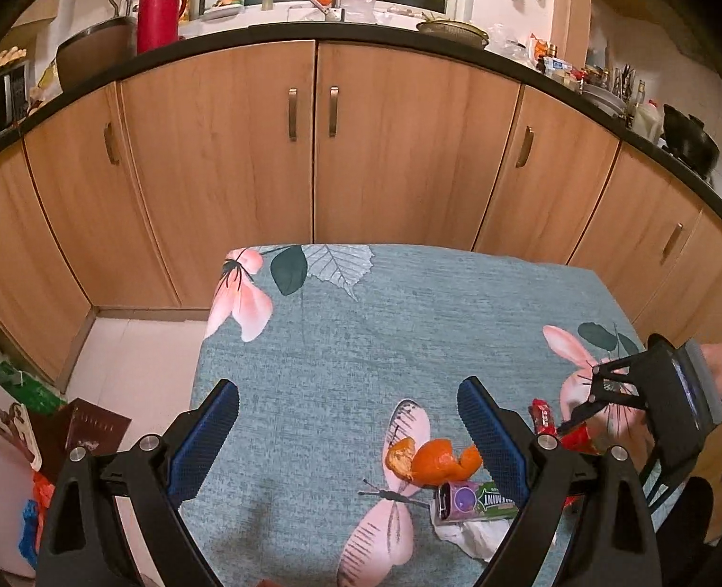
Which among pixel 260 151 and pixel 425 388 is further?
pixel 260 151

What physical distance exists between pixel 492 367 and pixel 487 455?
213 millimetres

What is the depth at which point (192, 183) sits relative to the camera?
516 millimetres

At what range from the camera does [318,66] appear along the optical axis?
1.318ft

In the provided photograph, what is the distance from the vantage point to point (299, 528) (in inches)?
5.97

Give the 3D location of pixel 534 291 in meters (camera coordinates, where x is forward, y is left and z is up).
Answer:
(0.354, -0.241, 0.005)

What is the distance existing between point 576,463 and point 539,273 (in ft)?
1.287

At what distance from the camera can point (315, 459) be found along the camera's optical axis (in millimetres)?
192

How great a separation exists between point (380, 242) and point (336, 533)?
62.6cm

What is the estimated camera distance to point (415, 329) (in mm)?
294

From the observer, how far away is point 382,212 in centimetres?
64.4

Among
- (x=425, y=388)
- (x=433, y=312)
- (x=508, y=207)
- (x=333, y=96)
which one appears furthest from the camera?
(x=508, y=207)

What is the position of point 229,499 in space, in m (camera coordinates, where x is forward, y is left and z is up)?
(0.158, 0.096, -0.150)

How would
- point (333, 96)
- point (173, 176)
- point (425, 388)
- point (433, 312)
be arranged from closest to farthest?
point (425, 388) < point (433, 312) < point (333, 96) < point (173, 176)

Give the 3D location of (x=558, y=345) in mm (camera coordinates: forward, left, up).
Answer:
(296, -245, -61)

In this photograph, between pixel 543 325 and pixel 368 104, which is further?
pixel 368 104

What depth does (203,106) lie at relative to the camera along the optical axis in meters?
0.408

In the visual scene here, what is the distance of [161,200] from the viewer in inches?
20.68

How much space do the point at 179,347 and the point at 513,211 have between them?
40.42 inches

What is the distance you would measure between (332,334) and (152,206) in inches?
22.78

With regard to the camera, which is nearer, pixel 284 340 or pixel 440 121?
pixel 284 340

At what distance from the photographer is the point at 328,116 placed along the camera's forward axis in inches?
18.78

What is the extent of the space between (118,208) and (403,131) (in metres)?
0.687
